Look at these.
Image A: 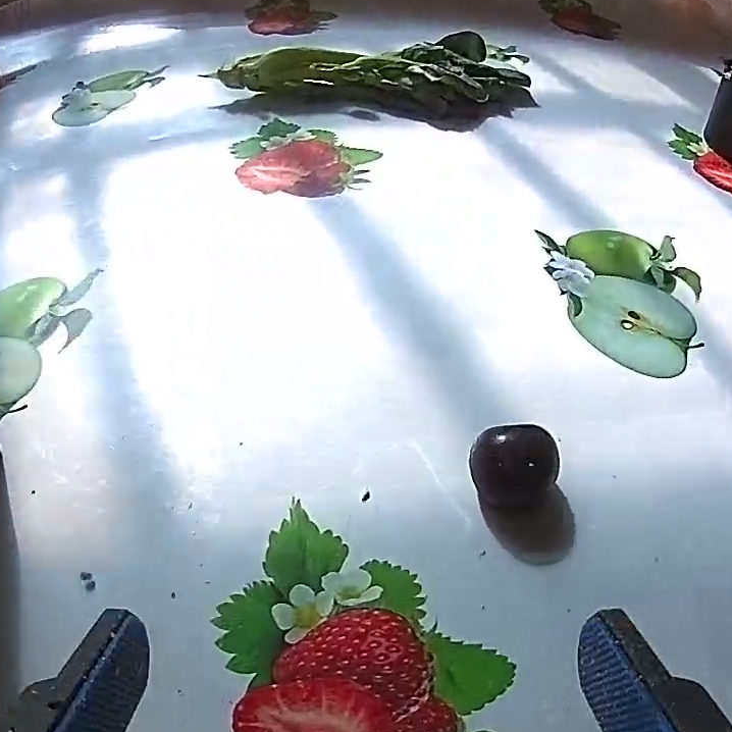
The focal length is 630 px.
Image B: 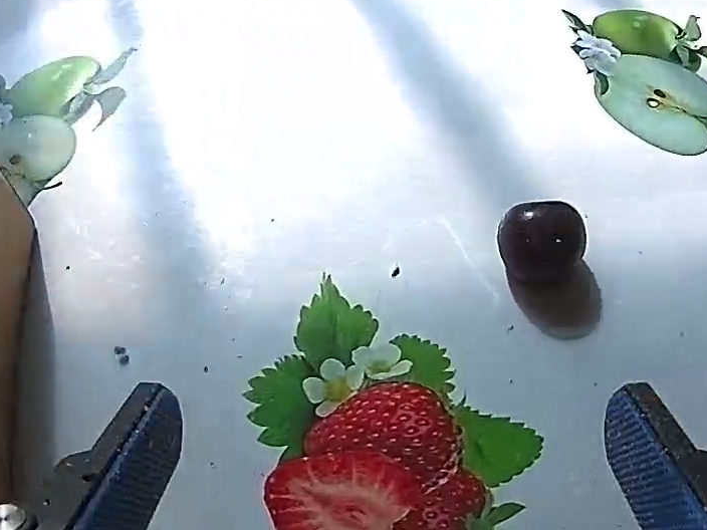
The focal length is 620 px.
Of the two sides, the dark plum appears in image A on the right.
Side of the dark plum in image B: right.
